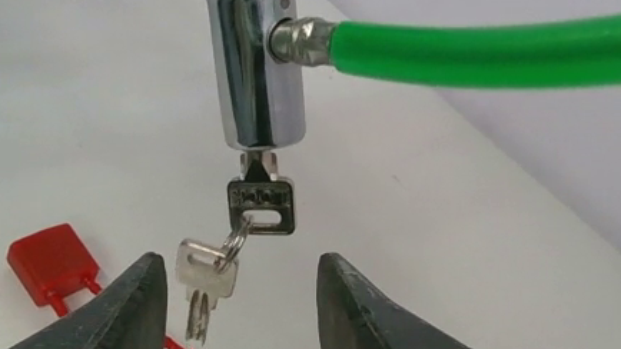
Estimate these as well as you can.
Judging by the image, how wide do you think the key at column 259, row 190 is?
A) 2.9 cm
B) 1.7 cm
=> B)
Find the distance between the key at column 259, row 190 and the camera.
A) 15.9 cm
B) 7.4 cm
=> A)
